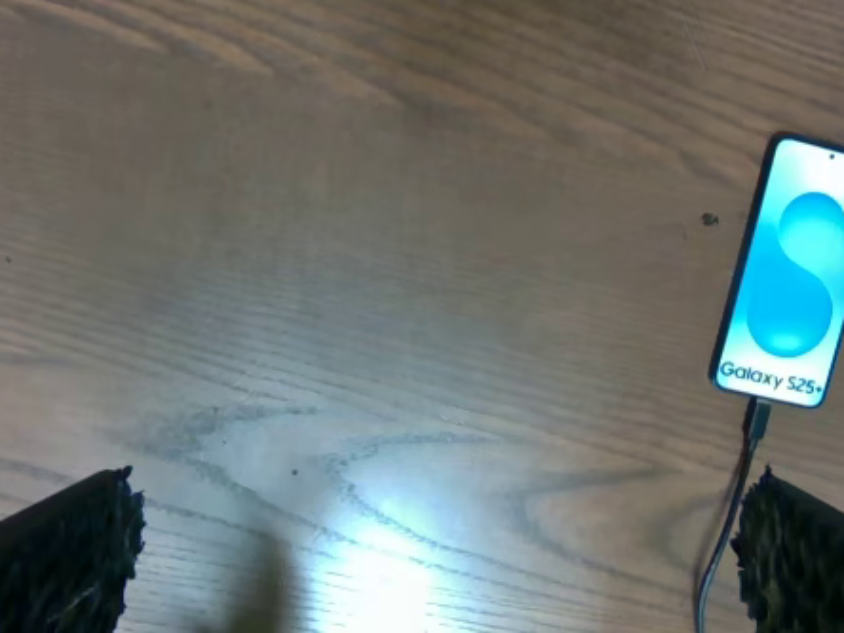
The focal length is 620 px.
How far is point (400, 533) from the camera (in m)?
0.377
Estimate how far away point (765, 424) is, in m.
0.390
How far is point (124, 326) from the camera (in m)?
0.351
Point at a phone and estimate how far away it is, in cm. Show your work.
Position in the image: (816, 198)
Opposite edges: (764, 398), (831, 144)
Apparent size = √((831 − 764)² + (398 − 144)²) = 263 px
Physical size ≈ 16.0 cm
Distance = focal length × physical size / apparent size = 620 × 16.0 / 263 = 37.7 cm
